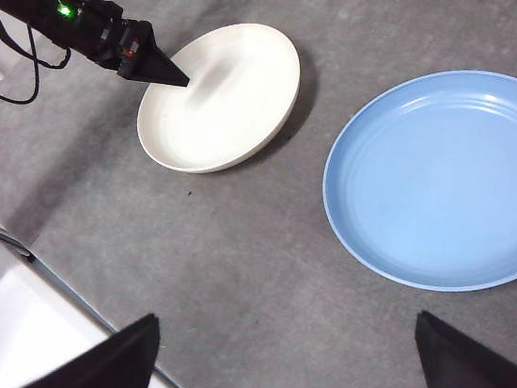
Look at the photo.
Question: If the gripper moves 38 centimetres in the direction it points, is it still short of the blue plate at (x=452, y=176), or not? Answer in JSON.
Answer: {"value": false}

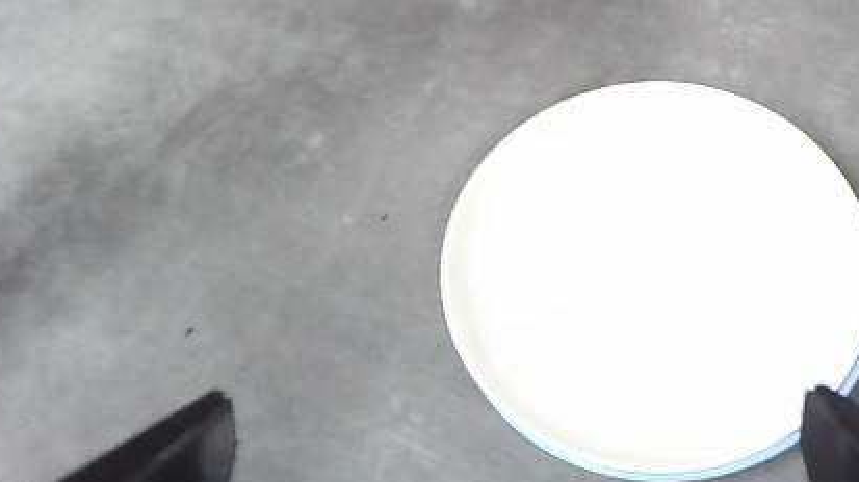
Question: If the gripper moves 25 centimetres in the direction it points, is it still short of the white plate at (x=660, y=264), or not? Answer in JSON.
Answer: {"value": true}

